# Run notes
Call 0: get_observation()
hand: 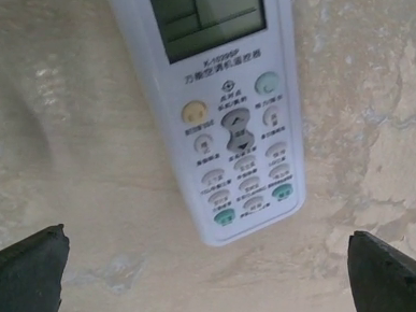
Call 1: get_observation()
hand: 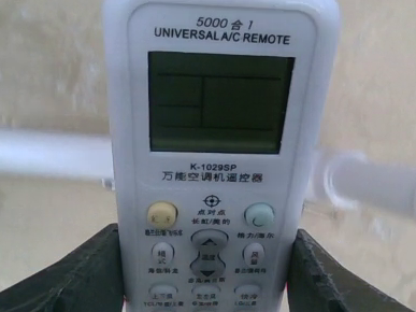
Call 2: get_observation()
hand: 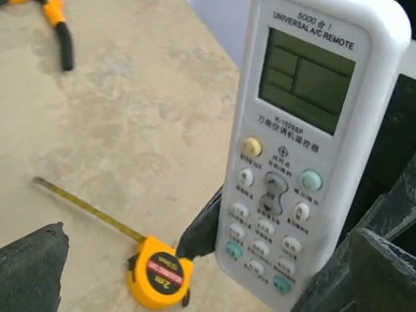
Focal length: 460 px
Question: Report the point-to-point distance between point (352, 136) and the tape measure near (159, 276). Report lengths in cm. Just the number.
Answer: 31.2

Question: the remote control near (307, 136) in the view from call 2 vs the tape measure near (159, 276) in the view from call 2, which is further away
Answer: tape measure

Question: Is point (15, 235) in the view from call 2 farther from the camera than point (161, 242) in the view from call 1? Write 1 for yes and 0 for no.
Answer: 1

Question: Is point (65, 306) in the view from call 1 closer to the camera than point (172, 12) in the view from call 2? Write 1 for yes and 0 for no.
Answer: 1

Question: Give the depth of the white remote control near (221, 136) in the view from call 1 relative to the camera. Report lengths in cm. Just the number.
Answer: 10.6

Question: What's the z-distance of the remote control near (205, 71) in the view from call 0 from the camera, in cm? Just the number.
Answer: 13.6

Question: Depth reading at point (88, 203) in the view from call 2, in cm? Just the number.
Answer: 43.1

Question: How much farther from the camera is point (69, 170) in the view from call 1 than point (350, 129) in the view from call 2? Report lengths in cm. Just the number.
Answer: 12.4

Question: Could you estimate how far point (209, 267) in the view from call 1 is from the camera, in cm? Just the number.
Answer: 12.7

